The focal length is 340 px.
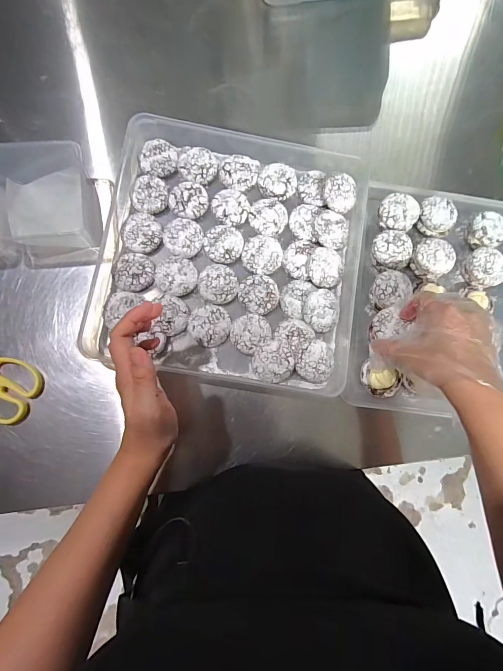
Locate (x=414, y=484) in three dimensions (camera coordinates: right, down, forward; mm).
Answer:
(572, 521, 1201)

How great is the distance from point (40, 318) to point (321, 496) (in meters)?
0.39

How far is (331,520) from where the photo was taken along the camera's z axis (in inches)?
14.85

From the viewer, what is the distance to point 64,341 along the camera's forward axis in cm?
40.5

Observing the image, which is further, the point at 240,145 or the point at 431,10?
the point at 431,10

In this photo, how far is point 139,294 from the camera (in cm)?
41.2

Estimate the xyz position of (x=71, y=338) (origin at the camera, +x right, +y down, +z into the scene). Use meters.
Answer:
(-0.214, 0.004, 0.407)

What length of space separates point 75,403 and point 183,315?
162mm

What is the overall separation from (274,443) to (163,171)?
0.36 meters

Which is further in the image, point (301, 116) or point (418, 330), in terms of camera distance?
point (301, 116)

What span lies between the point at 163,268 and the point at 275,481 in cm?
28.3

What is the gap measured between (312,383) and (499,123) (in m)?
0.48

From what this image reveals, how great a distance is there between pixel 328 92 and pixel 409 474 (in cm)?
116.1

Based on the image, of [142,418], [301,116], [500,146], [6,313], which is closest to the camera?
[142,418]

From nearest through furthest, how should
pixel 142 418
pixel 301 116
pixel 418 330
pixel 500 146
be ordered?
pixel 142 418
pixel 418 330
pixel 500 146
pixel 301 116

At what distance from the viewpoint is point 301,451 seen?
408 mm

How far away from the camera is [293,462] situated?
0.40 meters

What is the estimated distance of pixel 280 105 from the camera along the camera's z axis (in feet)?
1.94

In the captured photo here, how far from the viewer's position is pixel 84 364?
407mm

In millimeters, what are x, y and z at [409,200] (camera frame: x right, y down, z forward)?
(198, -170, 431)

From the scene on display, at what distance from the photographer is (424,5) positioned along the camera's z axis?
53.8cm

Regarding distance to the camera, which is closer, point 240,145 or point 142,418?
point 142,418

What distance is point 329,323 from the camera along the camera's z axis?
0.42 metres
